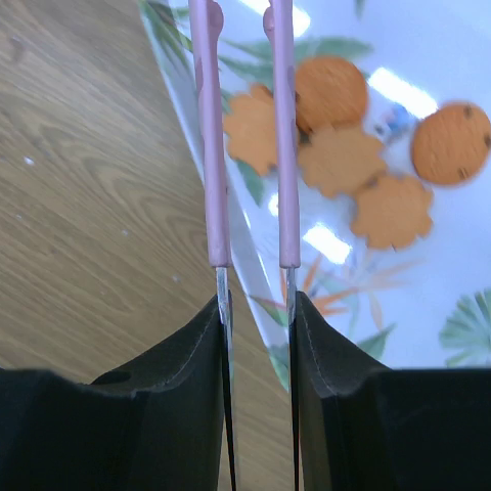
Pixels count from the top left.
### To bring the scallop-edged orange cookie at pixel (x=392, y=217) within the gripper's grasp, should the gripper travel toward the camera image's right side?
yes

### Would shoving the scallop-edged orange cookie leftward bring it closer to the middle of the picture?
yes

